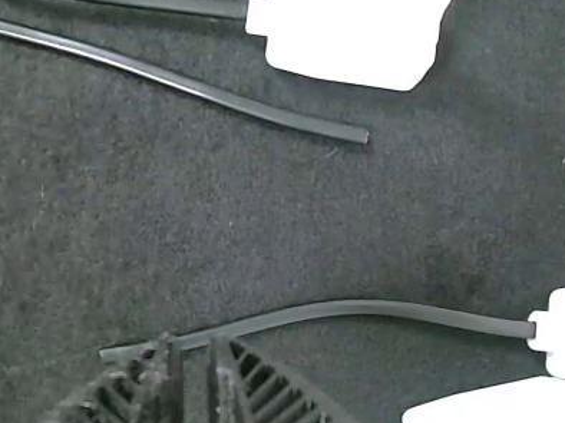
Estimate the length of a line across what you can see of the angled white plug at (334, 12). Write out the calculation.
Physical size ≈ 5.7 cm
Opposite edges: (248, 12), (443, 12)
Size in the image = 443 − 248 = 195 px
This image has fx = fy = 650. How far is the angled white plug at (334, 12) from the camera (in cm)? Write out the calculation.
Depth = focal length × physical size / size in the image = 650 × 5.7 / 195 = 19.0 cm
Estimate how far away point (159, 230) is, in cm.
20.2
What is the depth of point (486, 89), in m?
0.20
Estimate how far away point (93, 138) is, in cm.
20.5
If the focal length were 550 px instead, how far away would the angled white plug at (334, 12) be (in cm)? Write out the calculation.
Depth = focal length × physical size / size in the image = 550 × 5.7 / 195 = 16.1 cm
